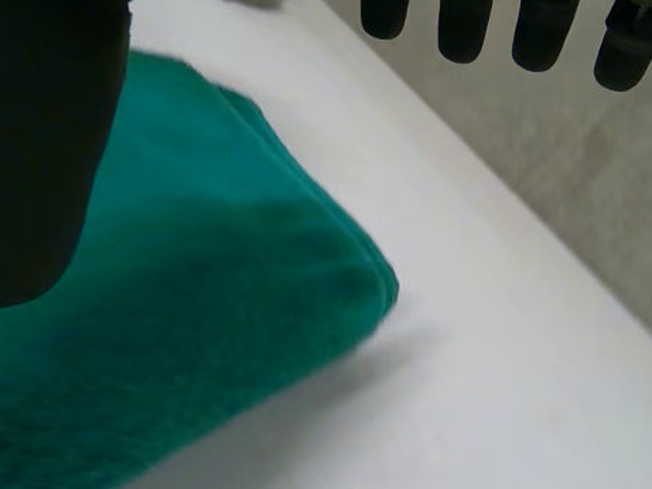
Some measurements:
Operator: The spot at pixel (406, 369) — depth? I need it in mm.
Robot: 286 mm
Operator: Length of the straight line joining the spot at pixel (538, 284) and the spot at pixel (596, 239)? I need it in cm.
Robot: 19.7 cm
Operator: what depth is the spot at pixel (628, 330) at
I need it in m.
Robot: 0.563 m
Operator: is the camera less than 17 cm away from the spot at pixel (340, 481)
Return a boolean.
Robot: false
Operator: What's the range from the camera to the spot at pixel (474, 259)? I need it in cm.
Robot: 44.5 cm
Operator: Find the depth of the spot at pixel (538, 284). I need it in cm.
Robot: 48.8 cm
